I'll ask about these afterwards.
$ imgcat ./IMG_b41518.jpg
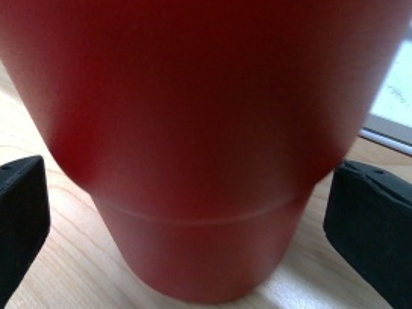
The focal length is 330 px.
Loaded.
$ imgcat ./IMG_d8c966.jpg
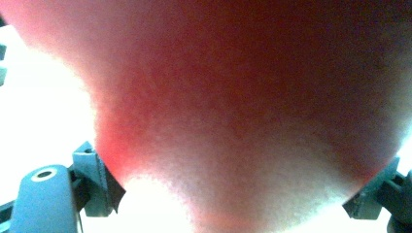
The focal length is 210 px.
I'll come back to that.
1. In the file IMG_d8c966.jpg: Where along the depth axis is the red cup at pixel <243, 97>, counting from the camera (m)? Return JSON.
{"value_m": 0.042}
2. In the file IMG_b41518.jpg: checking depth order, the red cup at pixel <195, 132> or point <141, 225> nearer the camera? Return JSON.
{"value": "red cup at pixel <195, 132>"}
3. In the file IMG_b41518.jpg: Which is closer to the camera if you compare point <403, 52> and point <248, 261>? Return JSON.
{"value": "point <248, 261>"}
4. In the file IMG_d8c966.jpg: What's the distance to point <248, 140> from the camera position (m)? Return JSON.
{"value_m": 0.048}
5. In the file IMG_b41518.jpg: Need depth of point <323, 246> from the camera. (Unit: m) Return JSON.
{"value_m": 0.140}
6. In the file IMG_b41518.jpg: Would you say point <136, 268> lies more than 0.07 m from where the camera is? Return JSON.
{"value": true}
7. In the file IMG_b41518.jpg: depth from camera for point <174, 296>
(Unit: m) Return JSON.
{"value_m": 0.118}
